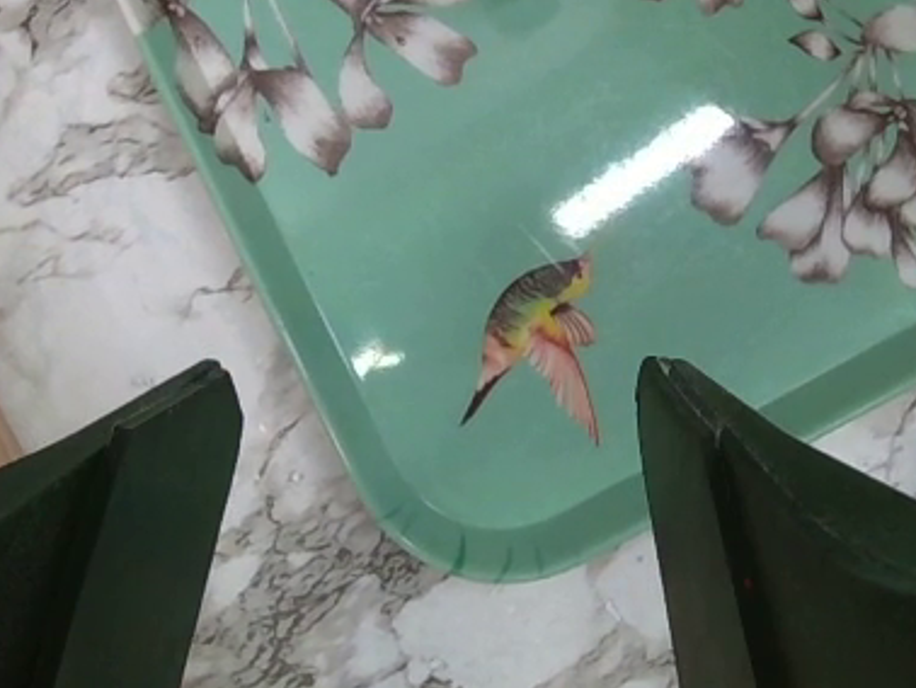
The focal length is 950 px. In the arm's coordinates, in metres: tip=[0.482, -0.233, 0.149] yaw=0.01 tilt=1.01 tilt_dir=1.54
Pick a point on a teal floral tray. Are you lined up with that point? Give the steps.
Teal floral tray: at (803, 134)
Spot straight below the gripper: (428, 386)
Gap right in the image ≈ 0.112 m
Gap up in the image ≈ 0.073 m
Image right, in the arm's axes = (cos(yaw), sin(yaw)) = (cos(0.01), sin(0.01)) = (1.000, 0.010)
Image up, in the arm's axes = (-sin(yaw), cos(yaw)) = (-0.010, 1.000)
Move = gap right · image right + gap up · image up = 0.112 · (1.000, 0.010) + 0.073 · (-0.010, 1.000) = (0.111, 0.074) m
New position = tip + move = (0.482, -0.233) + (0.111, 0.074) = (0.593, -0.159) m
Distance to move = √(0.111² + 0.074²) = 0.133 m
Lined up (within 0.02 m)? 0.133 ≥ 0.02, so no
